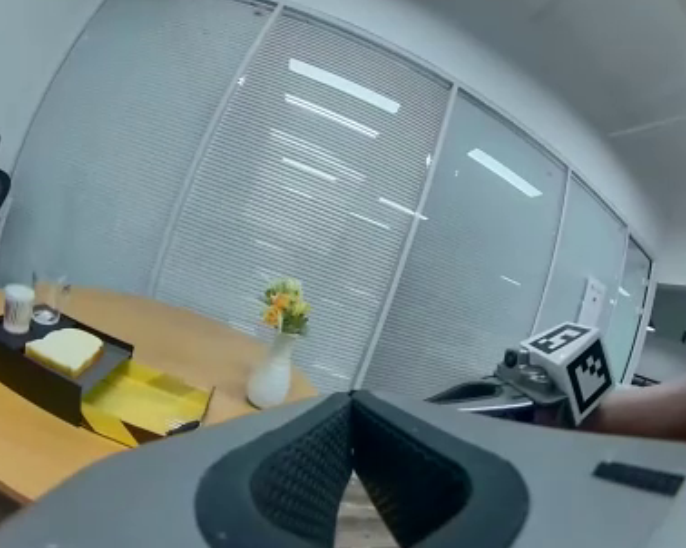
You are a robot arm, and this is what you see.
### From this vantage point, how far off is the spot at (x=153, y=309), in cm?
Measured from the camera, the spot at (x=153, y=309) is 94.8 cm away.

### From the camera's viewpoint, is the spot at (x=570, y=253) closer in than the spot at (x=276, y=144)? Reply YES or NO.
NO

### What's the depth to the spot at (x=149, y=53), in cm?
The camera sees the spot at (x=149, y=53) at a depth of 97.8 cm.

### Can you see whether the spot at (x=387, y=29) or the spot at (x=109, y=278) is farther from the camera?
Of the spot at (x=387, y=29) and the spot at (x=109, y=278), the more remote from the camera is the spot at (x=387, y=29).

